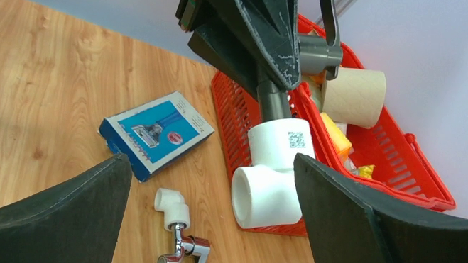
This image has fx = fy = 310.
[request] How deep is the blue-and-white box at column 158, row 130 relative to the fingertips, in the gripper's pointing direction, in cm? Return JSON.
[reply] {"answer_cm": 25}
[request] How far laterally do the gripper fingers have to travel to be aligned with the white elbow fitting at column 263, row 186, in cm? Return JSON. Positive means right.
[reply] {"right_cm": 3}
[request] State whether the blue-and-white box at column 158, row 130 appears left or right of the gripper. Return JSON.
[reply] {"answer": "left"}
